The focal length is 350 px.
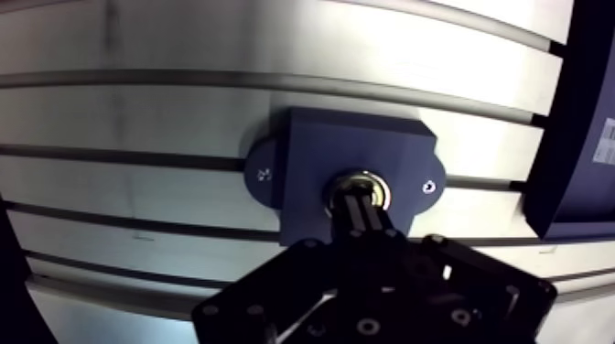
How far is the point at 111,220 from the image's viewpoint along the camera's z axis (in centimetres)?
22.2

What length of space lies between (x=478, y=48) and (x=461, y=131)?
0.05 meters

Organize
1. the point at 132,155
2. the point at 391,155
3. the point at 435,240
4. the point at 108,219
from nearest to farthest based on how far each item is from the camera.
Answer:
1. the point at 435,240
2. the point at 391,155
3. the point at 132,155
4. the point at 108,219

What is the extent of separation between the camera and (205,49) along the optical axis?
16.7 cm

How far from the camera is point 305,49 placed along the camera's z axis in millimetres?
169

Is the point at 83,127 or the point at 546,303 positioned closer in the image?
the point at 546,303

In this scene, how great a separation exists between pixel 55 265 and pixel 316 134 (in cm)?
24.6

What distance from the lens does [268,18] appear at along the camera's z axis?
16.1 centimetres

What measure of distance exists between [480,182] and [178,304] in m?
0.24

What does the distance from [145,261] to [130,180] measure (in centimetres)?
6.7

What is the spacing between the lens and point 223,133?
0.625ft

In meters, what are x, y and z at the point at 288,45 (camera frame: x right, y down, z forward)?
(-0.003, -0.065, 0.168)

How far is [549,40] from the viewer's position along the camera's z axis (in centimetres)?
17.0

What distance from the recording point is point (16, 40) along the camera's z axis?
15.4 centimetres

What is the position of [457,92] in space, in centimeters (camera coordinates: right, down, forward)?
(9.2, -4.7, 18.0)

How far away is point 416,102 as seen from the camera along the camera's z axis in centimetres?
18.8
